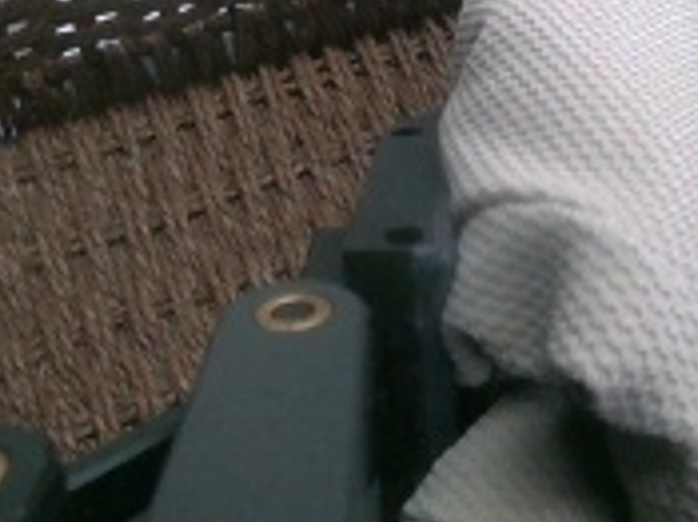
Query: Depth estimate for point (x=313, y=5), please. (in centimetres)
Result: 30.0 centimetres
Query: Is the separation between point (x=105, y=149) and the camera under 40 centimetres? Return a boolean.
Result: true
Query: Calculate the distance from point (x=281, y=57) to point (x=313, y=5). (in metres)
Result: 0.024 metres
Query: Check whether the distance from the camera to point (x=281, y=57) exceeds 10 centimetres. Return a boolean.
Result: true
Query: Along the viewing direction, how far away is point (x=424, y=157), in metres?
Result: 0.100 metres
